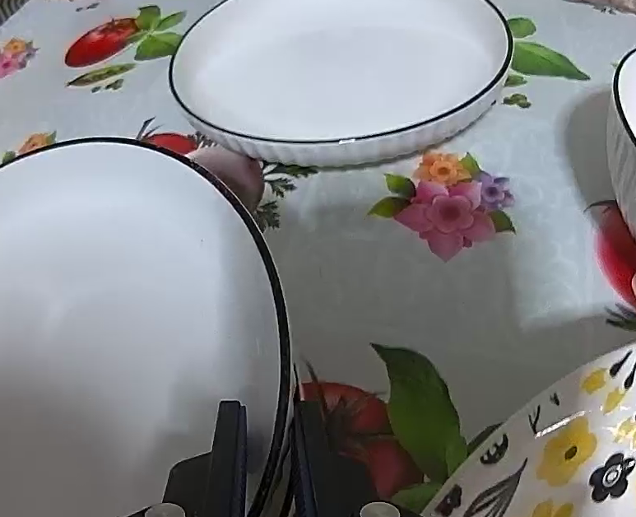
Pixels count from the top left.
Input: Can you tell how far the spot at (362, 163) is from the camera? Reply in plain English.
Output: From the lens, the spot at (362, 163) is about 8.9 inches away.
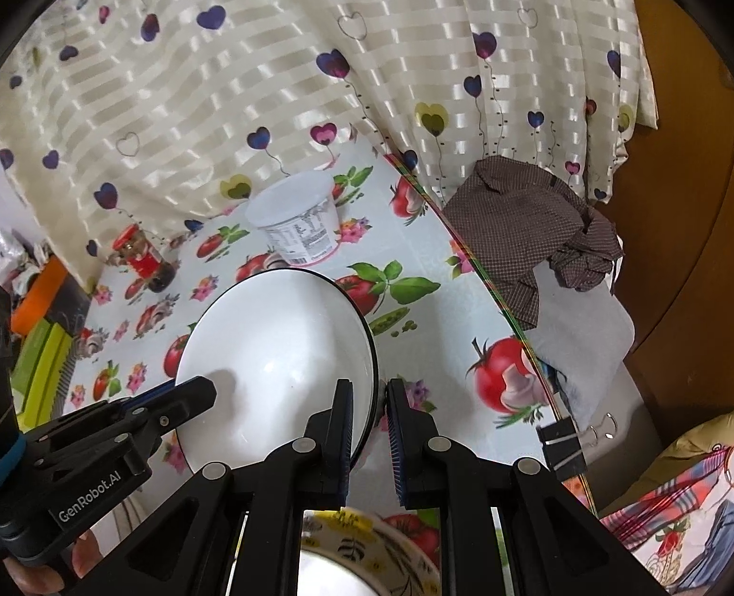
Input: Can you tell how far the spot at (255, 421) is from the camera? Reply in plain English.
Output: From the lens, the spot at (255, 421) is about 6.3 inches away.
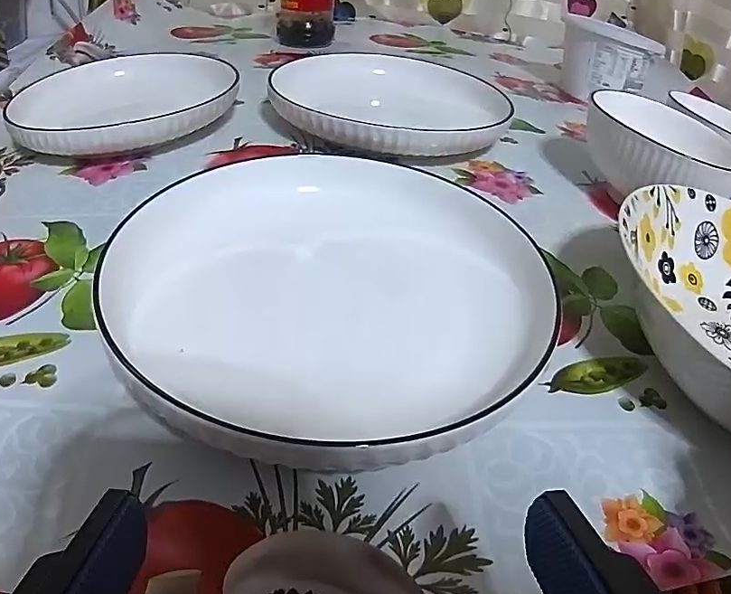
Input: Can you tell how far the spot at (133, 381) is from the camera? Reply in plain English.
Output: From the lens, the spot at (133, 381) is about 6.1 inches away.
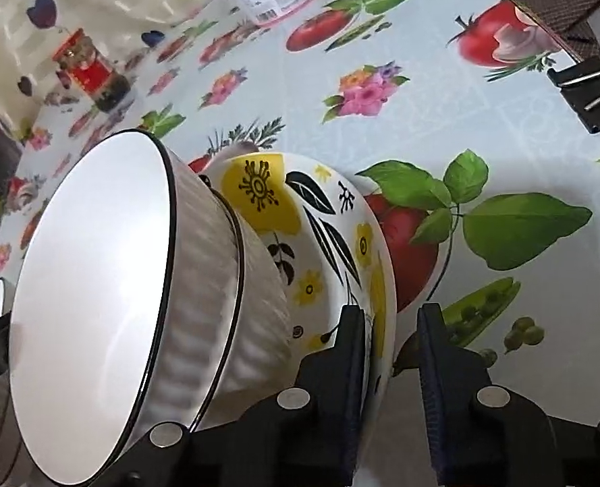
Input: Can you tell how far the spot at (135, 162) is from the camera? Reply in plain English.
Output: From the lens, the spot at (135, 162) is about 5.8 inches away.
